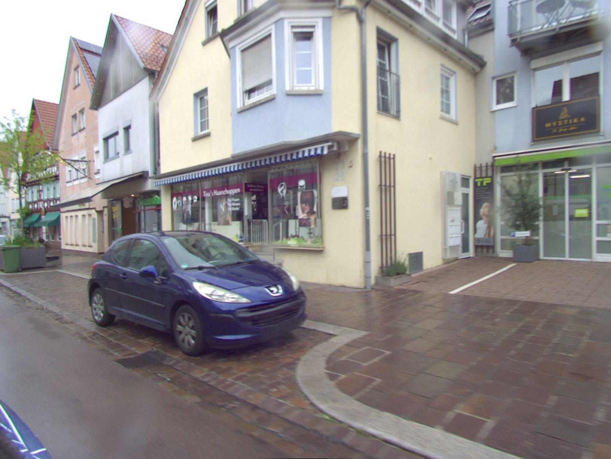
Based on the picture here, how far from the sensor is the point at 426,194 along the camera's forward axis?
10151 mm

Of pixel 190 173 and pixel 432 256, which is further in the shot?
pixel 190 173

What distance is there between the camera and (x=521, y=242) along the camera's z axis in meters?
11.2

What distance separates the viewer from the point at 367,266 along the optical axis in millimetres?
8163

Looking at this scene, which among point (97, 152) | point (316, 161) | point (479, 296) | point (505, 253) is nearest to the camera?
point (479, 296)

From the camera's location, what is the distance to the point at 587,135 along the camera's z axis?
33.7 feet

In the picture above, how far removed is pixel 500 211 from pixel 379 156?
578 centimetres

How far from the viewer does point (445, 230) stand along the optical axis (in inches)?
425

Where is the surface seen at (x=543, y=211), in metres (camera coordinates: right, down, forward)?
(6.87, -0.50, 10.89)

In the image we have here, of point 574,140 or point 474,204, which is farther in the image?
point 474,204

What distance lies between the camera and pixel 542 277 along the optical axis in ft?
27.4

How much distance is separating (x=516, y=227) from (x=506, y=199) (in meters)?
0.80

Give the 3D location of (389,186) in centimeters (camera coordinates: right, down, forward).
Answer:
(193, -96, 871)

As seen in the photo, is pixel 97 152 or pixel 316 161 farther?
pixel 97 152

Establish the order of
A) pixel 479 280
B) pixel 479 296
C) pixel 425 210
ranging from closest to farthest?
pixel 479 296 < pixel 479 280 < pixel 425 210

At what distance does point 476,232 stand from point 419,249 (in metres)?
3.54

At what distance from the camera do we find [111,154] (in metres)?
20.1

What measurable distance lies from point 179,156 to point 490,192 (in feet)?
34.7

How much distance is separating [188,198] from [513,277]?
10.0 m

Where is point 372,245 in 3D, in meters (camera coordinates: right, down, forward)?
(1.50, 0.34, 8.40)

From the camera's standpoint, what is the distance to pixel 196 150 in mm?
12850

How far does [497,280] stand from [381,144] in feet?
12.8

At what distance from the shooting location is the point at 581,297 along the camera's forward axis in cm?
647
